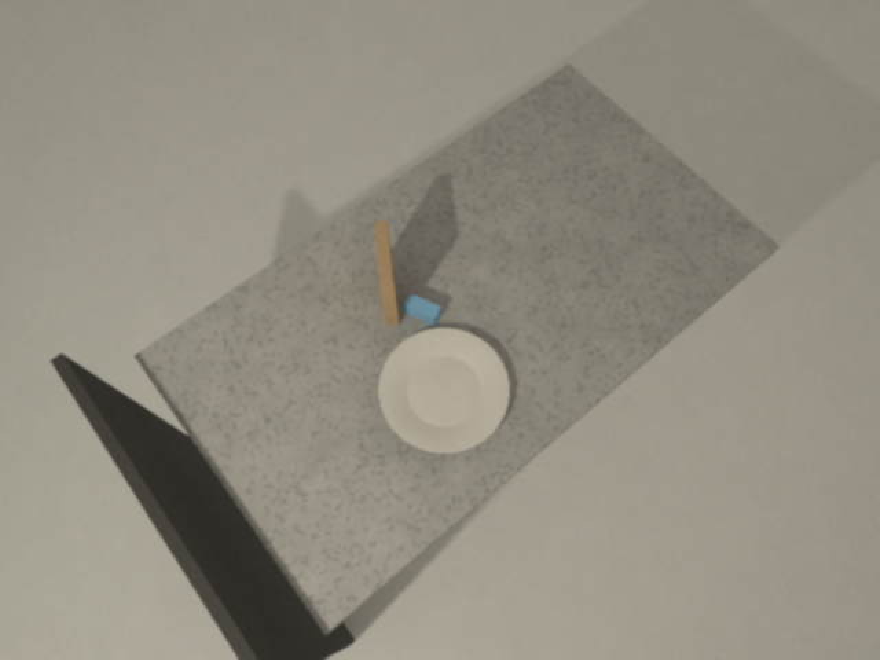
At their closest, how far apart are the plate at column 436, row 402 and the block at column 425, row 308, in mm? 13mm.
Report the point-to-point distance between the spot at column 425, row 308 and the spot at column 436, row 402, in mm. 164mm.
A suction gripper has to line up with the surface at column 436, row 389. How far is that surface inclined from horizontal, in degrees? 0 degrees.
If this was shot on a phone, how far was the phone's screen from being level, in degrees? 22 degrees.
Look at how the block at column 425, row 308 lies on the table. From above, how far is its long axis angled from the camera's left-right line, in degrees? 26 degrees.
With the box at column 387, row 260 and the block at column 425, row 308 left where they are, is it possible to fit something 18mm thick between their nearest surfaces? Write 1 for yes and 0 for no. 0
